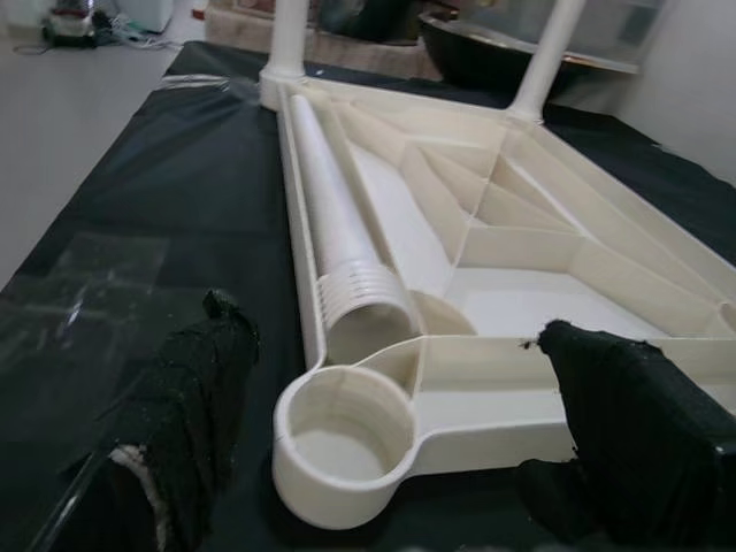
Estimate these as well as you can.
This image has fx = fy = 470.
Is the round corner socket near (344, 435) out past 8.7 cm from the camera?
yes
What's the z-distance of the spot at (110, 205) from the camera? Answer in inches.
13
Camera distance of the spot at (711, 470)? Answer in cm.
6
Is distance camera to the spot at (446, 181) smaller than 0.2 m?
no
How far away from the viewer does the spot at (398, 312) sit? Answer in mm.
225
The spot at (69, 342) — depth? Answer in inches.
9
